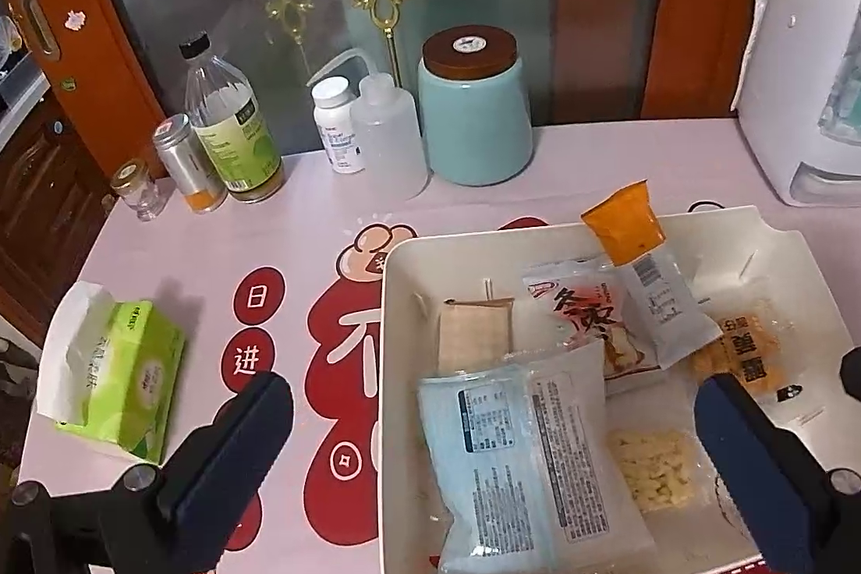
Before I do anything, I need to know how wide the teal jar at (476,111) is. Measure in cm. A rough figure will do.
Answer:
Just about 10 centimetres.
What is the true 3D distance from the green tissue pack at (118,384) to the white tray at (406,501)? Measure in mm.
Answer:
I'd say 251 millimetres.
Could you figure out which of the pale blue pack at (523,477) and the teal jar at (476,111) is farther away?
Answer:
The more distant is the teal jar.
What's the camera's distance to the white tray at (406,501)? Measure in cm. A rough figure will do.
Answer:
About 25 centimetres.
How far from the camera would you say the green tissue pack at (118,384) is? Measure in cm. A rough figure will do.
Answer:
Its depth is about 29 centimetres.
